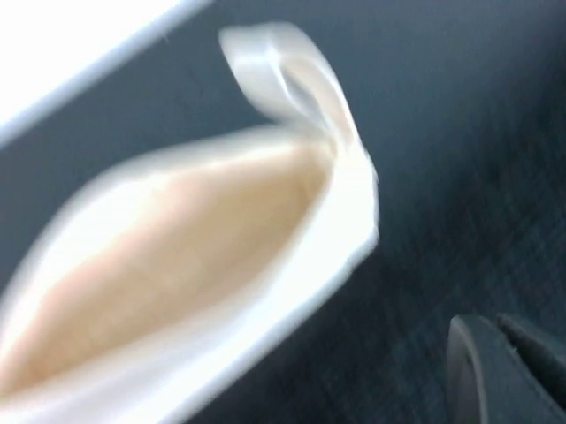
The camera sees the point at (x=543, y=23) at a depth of 35.6 cm.
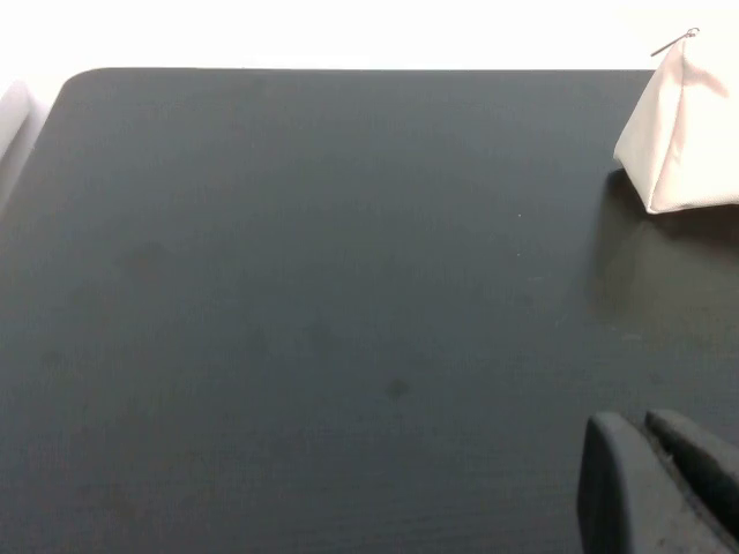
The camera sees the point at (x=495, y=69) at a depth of 52.3 cm.
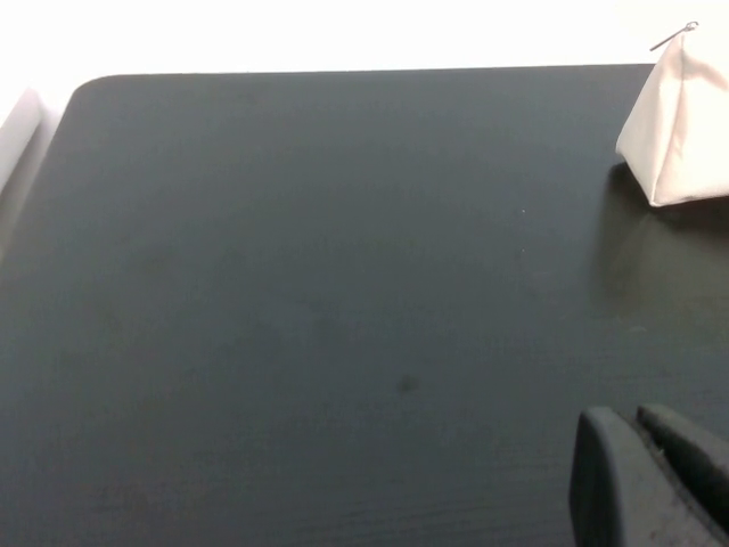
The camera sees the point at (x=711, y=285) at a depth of 34.6 cm.
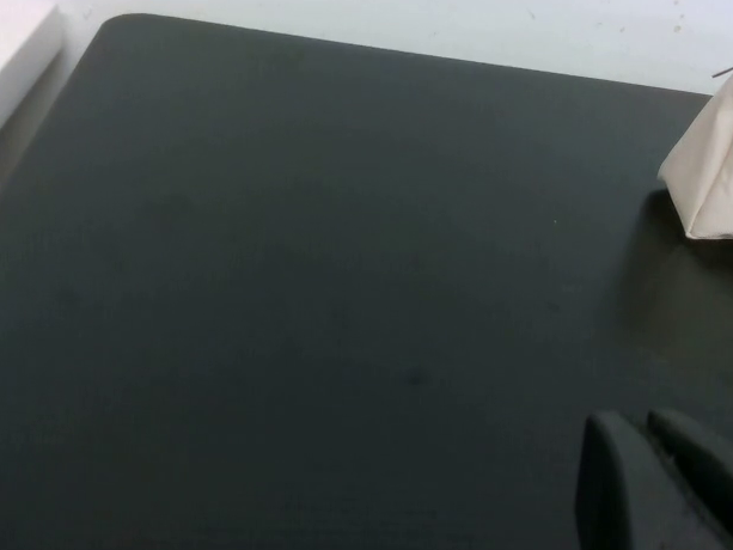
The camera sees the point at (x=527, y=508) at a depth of 24.4 cm.
